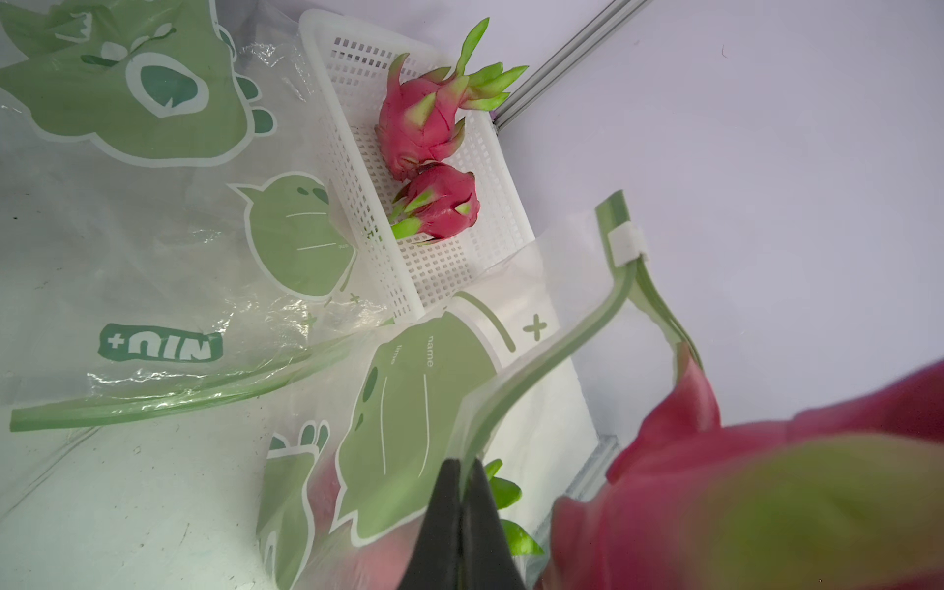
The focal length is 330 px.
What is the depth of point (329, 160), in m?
0.320
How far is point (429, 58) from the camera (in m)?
0.450
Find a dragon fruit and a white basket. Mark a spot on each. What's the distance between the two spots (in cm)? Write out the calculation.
Dragon fruit: at (437, 201), depth ≈ 40.8 cm
White basket: at (352, 50), depth ≈ 38.0 cm
Gap in the image plane ≈ 18.3 cm
Depth gap = 40.8 − 38.0 = 2.8 cm
Total distance = √(gap in the image plane² + depth gap²) = √(18.3² + 2.8²) = 18.5 cm
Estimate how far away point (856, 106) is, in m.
0.438
